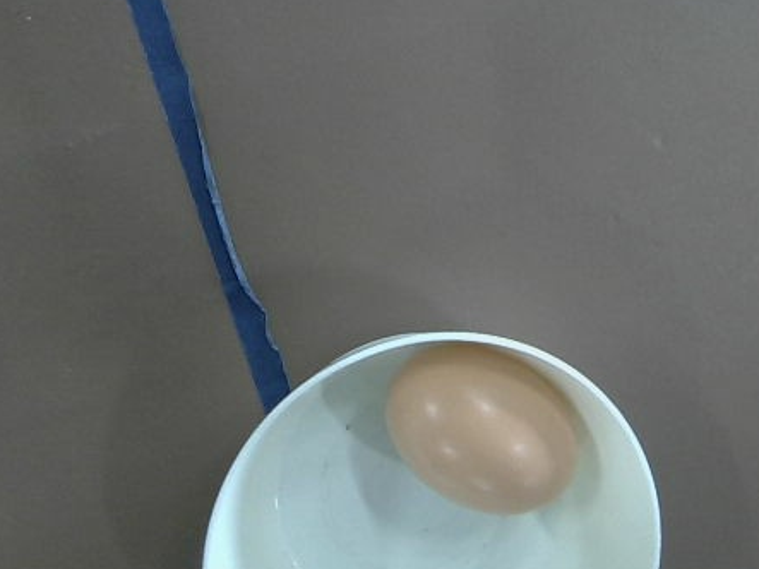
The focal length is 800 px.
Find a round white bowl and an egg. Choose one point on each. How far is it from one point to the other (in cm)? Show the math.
Round white bowl: pixel (319, 503), depth ≈ 23.6 cm
Egg: pixel (480, 425), depth ≈ 21.1 cm
Gap across the image ≈ 5.5 cm
Depth gap = 23.6 - 21.1 = 2.5 cm
Straight-line distance = sqrt(gap across the image^2 + depth gap^2) = sqrt(5.5^2 + 2.5^2) = 6.0 cm
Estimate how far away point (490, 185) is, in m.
0.242
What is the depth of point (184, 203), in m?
0.229
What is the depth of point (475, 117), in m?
0.240
